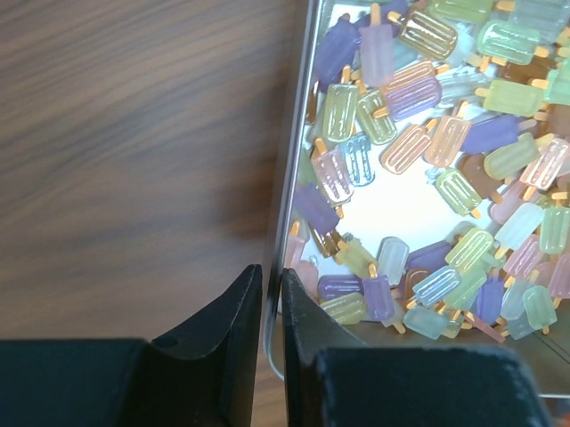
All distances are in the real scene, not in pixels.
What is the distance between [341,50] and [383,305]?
0.14 meters

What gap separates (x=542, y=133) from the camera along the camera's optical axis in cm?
18.2

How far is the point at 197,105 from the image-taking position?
169 mm

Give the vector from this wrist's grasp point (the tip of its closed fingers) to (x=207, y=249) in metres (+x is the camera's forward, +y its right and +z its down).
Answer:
(0.045, -0.038, -0.006)

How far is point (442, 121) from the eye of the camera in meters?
0.17

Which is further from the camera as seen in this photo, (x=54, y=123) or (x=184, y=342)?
(x=54, y=123)

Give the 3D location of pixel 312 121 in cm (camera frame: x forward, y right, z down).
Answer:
(17.0, 1.0, -4.6)

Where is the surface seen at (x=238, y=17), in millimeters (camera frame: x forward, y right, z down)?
(158, -24, -92)

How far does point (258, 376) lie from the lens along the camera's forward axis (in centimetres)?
22.3

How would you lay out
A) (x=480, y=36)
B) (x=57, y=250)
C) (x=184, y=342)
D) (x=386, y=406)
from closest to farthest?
(x=386, y=406), (x=184, y=342), (x=480, y=36), (x=57, y=250)

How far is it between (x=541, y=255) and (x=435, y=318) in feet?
0.24

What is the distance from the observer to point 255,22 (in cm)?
16.0

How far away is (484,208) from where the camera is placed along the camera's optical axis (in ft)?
0.64

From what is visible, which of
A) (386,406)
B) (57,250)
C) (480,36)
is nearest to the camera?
(386,406)

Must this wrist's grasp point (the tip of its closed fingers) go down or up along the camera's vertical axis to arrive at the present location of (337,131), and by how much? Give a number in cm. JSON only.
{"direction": "up", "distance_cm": 6.7}

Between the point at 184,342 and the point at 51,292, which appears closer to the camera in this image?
the point at 184,342

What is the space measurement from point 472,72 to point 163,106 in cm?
15.2

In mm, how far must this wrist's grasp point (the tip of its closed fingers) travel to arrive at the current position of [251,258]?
51

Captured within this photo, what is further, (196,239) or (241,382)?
(196,239)

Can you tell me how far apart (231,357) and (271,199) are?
0.12 meters

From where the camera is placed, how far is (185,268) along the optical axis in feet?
0.64

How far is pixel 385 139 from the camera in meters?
0.17

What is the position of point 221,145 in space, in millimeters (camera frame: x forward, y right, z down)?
(176, -35, -36)

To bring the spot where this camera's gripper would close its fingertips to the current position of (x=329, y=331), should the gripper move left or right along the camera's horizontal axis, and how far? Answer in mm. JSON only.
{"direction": "right", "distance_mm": 17}

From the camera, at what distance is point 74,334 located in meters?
0.20

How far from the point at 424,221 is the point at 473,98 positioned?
0.222ft

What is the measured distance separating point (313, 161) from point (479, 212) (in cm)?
10.0
